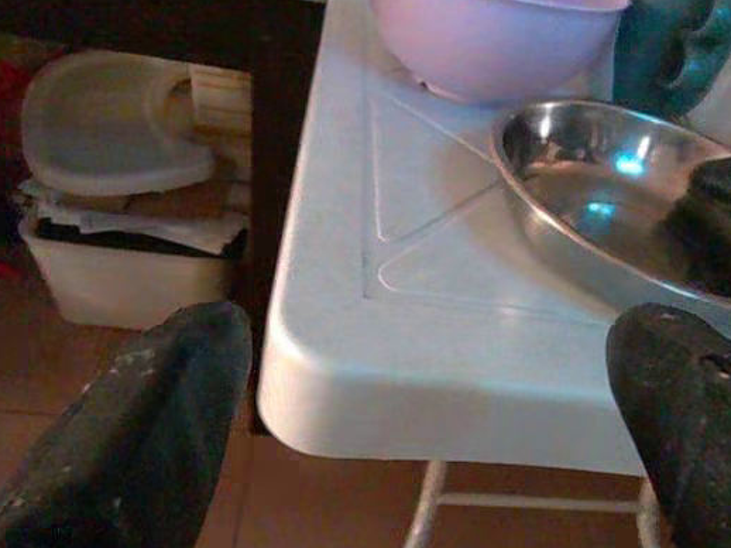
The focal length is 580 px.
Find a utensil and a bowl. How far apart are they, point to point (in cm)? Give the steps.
Utensil: at (594, 171), depth ~ 27.3 cm
Bowl: at (500, 33), depth ~ 26.1 cm
Difference across the image ~ 7.7 cm
Depth difference = 27.3 - 26.1 = 1.2 cm
Straight-line distance = sqrt(difference across the image**2 + depth difference**2) = sqrt(7.7**2 + 1.2**2) = 7.8 cm
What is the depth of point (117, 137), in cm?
90.1
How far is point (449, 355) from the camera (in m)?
0.17
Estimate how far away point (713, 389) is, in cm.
7.2
